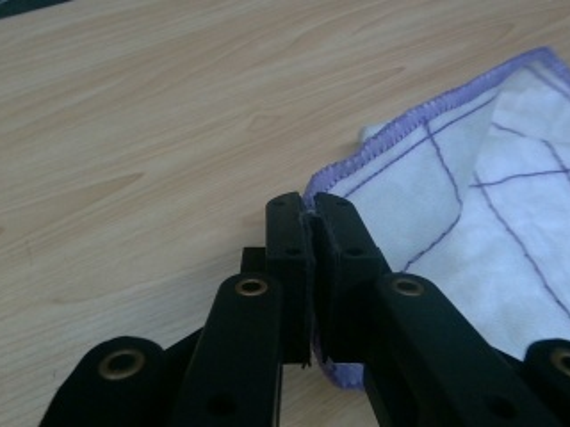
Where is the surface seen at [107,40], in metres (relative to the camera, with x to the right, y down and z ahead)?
(-0.126, -0.124, 0.270)

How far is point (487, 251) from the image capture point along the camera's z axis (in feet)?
0.555

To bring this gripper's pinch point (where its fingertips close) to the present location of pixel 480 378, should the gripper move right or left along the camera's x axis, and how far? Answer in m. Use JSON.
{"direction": "right", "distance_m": 0.021}

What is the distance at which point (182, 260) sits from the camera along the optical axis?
0.579ft

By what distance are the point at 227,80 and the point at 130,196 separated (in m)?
0.100

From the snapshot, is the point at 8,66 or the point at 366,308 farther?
the point at 8,66

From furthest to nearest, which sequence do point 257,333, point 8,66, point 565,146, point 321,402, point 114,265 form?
1. point 8,66
2. point 565,146
3. point 114,265
4. point 321,402
5. point 257,333

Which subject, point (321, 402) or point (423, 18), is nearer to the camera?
point (321, 402)

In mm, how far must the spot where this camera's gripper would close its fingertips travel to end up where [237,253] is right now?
71

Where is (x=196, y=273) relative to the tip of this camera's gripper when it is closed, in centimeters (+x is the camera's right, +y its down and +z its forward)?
(-4.5, 1.9, 5.9)

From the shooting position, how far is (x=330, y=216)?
9.6 centimetres

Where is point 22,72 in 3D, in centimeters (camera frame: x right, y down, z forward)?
(-17.6, -9.5, 25.0)

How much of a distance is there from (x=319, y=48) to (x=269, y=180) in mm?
117

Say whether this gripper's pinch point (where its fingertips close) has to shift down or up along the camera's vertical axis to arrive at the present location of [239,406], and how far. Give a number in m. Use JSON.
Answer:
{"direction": "down", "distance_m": 0.017}

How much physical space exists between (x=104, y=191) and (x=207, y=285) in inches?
3.10

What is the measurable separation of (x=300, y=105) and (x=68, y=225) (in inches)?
5.63

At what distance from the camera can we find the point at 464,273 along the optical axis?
164mm

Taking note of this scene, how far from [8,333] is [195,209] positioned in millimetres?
95

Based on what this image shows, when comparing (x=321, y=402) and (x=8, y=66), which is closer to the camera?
(x=321, y=402)

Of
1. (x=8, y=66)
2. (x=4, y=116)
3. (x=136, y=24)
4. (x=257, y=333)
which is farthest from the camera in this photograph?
(x=136, y=24)

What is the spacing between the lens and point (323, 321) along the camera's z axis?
8.5 centimetres

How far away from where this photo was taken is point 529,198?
0.183 m

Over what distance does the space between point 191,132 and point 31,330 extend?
126mm

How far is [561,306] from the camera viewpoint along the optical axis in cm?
15.3

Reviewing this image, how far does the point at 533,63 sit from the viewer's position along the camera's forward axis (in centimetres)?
21.5

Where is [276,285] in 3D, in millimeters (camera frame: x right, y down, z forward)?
(-2, 14, 74)

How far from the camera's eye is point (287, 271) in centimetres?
8.0
